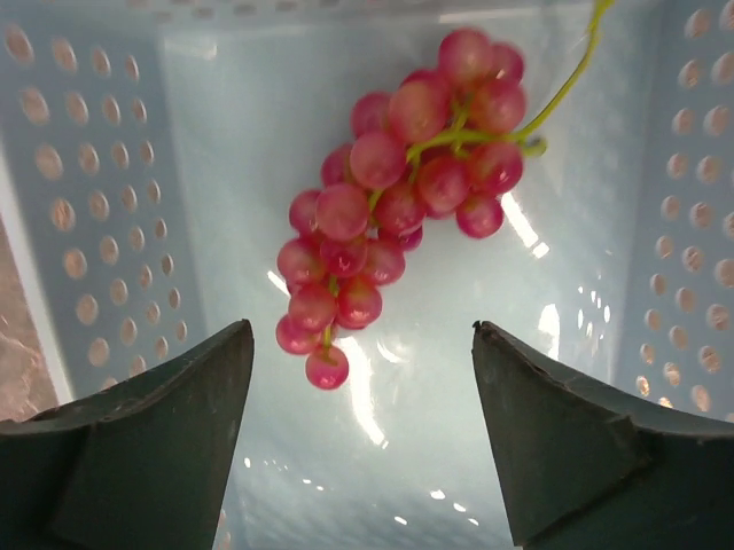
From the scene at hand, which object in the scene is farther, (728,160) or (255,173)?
(255,173)

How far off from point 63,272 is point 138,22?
9.7 centimetres

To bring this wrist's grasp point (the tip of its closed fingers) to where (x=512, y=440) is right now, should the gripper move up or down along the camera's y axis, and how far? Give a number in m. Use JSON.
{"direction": "down", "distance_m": 0.024}

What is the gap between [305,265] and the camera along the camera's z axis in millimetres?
163

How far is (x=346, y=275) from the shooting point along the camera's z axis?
0.163 metres

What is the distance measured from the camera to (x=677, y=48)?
0.153 m

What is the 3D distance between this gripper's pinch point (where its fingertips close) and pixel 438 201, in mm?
52

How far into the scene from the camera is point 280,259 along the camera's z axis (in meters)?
0.169

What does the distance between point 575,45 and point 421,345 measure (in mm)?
135

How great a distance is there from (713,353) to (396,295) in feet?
0.381

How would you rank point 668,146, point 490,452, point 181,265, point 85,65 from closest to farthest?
1. point 85,65
2. point 668,146
3. point 181,265
4. point 490,452

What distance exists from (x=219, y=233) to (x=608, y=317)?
0.575 ft

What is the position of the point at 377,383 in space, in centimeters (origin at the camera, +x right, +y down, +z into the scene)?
(0.5, 5.1, 21.3)

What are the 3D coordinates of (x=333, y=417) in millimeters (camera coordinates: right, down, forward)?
(-17, 70, 221)

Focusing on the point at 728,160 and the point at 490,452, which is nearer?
the point at 728,160

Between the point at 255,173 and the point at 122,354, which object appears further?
the point at 255,173

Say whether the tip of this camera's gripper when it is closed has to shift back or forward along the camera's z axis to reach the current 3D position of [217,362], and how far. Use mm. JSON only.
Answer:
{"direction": "back", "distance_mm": 37}

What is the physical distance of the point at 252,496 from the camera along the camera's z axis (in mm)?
241

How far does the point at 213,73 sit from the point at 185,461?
149mm

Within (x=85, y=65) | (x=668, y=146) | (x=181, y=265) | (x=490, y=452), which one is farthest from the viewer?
(x=490, y=452)

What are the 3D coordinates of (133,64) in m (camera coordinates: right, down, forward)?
(-0.083, -0.076, 0.159)

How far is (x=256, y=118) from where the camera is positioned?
0.182 metres

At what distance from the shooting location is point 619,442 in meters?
0.064

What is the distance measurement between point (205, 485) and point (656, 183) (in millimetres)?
183

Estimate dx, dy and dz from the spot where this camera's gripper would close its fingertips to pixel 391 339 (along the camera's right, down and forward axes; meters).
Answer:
(0.013, 0.012, 0.056)

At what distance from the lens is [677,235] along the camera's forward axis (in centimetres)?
16.1

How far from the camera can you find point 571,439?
0.258ft
